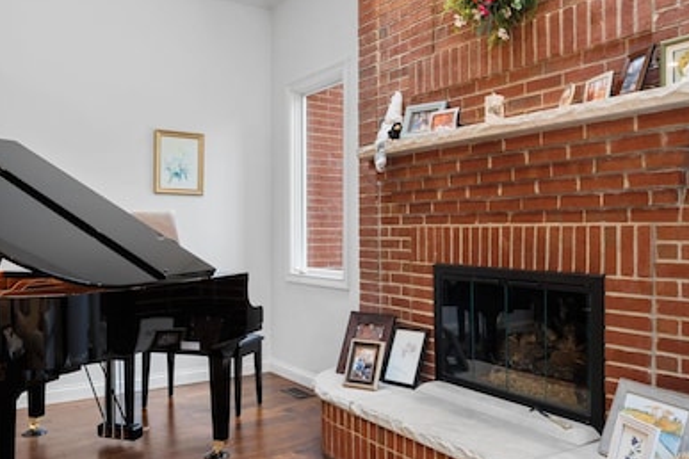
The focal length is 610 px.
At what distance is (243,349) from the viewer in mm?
3650

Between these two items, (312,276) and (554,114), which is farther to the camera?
(312,276)

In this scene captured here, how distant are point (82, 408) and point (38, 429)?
49cm

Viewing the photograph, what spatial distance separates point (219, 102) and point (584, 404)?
352 cm

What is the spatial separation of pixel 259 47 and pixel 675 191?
146 inches

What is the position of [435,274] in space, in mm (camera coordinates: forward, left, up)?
(3186, -477, -237)

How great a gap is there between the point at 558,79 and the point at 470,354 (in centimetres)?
137

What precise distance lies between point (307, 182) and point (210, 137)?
0.82 meters

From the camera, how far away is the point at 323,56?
4382 mm

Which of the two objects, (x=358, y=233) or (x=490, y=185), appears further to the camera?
(x=358, y=233)

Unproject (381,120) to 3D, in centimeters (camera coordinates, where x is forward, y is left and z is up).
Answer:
(364, -23, 66)

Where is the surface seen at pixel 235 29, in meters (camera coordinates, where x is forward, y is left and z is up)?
(4.89, 0.87, 1.60)

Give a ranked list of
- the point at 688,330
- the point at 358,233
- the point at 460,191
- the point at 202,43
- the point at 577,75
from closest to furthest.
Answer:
1. the point at 688,330
2. the point at 577,75
3. the point at 460,191
4. the point at 358,233
5. the point at 202,43

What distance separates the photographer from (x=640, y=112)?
2055mm

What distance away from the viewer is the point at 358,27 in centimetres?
390

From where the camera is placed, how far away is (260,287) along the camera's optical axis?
4.99m

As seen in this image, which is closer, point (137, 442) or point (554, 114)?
point (554, 114)

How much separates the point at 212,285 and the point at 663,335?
1.91 m

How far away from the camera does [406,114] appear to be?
10.8 feet

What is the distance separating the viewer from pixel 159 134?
14.9 ft

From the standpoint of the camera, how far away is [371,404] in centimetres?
283

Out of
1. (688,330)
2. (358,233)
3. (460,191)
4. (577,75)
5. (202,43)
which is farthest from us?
(202,43)

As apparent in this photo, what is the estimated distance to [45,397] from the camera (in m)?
3.95
